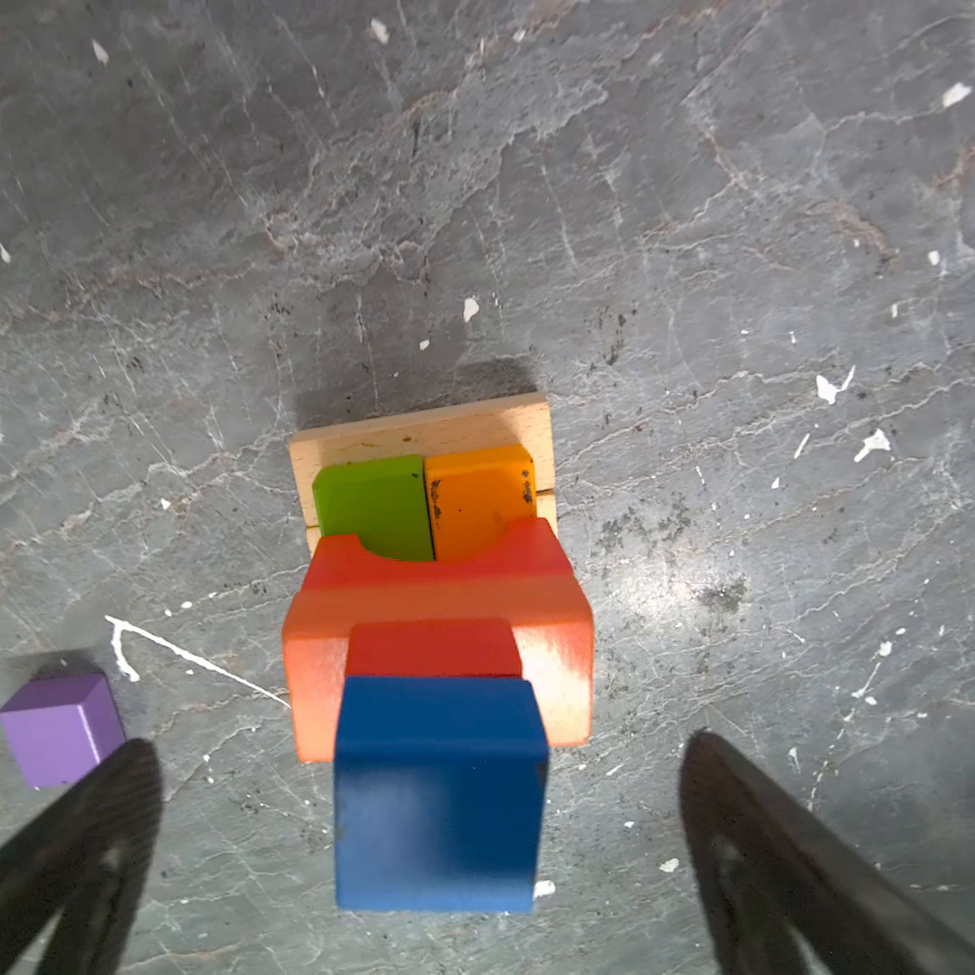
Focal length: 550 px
If this image were projected onto a thin translucent screen, which side of the purple cube at (x=63, y=731) would the blue cube at (x=438, y=795) seem to be on, right or left, to someone standing behind the screen?
Answer: left
A sideways reach starts at the blue cube at (x=438, y=795) and ends at the purple cube at (x=63, y=731). Which image direction is that, left or right?
Answer: left
In a nearest-first ordering of the blue cube at (x=438, y=795) and the purple cube at (x=63, y=731) by distance from the camera, would placing the purple cube at (x=63, y=731) first be correct or wrong?
Answer: wrong
Suppose one were moved onto the camera's line of sight to the other, both keeping their distances. Which of the blue cube at (x=438, y=795) or the purple cube at (x=63, y=731) would do the blocking?
Answer: the blue cube
